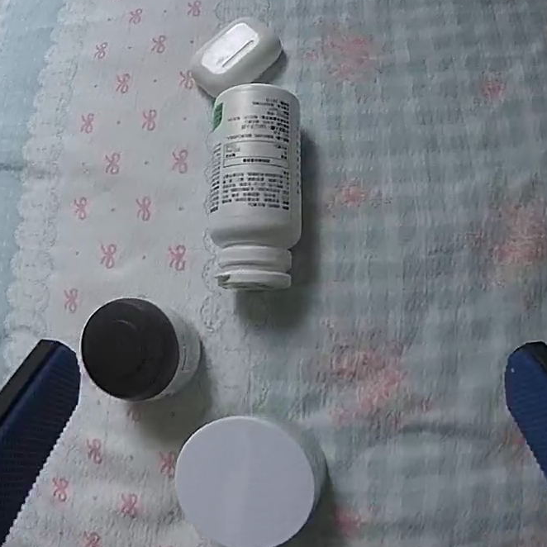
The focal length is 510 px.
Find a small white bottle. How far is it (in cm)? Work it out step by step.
Position in the image: (253, 202)
Opposite edges: (254, 83), (254, 289)
Size in the image = 289 - 83 = 206 px
True size ≈ 10.7 cm
Distance = focal length × true size / size in the image = 510 × 10.7 / 206 = 26.5 cm
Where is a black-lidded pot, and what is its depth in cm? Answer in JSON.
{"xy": [138, 352], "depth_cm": 23.2}
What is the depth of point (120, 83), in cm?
33.7
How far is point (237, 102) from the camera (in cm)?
26.5
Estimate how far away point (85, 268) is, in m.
0.300
